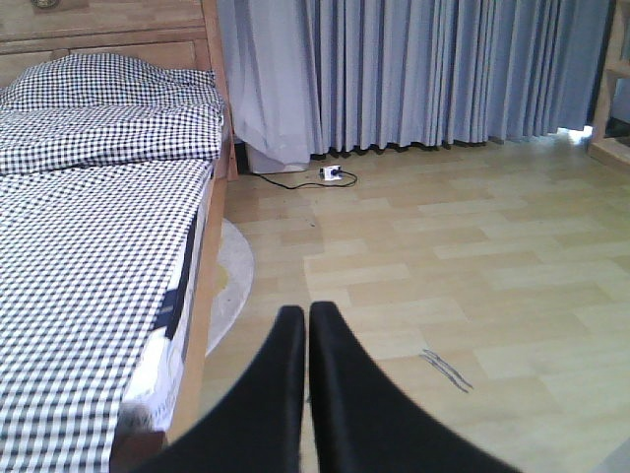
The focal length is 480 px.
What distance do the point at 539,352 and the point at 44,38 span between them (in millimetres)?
2390

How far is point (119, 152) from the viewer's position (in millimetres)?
1562

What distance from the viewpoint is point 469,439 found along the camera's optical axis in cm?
118.7

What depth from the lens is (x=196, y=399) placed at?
38.41 inches

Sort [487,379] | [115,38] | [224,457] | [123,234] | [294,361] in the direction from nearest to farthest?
[224,457] → [294,361] → [123,234] → [487,379] → [115,38]

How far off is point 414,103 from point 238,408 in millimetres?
2939

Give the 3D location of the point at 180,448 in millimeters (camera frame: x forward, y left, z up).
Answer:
(63, 16, -30)

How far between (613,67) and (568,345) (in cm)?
182.3

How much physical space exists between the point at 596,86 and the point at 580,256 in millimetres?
1457

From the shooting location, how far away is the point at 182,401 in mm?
838

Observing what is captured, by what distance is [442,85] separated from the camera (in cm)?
279.0

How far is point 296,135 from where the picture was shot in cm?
265.3

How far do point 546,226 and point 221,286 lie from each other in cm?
138.0

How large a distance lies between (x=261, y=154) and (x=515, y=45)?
1537 millimetres

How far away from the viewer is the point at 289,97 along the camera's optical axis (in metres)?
2.590

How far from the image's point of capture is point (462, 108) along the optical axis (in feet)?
9.443

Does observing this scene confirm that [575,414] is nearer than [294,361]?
No

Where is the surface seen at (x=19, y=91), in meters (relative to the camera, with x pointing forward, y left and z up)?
(2.049, 1.189, 0.521)

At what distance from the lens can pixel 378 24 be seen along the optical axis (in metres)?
2.644

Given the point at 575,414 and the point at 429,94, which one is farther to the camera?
the point at 429,94

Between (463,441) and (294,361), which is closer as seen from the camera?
(463,441)

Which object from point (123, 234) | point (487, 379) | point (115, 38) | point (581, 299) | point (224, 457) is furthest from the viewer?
point (115, 38)

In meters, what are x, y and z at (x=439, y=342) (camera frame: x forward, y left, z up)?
(1.485, -0.409, -0.383)
